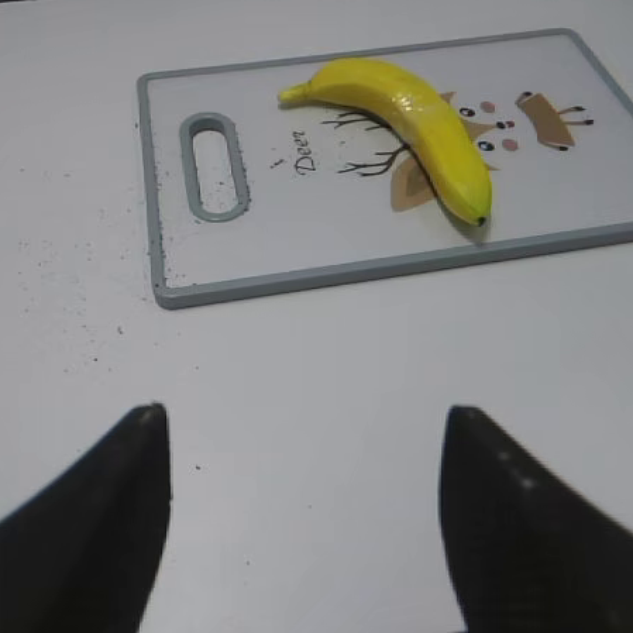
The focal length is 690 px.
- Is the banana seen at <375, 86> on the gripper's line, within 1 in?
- no
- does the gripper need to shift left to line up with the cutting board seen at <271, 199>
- yes
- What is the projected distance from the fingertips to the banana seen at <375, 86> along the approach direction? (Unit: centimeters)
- 40 cm
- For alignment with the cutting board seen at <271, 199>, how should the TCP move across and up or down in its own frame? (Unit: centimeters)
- 2 cm to the left, 4 cm down
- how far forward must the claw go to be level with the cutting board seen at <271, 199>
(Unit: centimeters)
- 35 cm
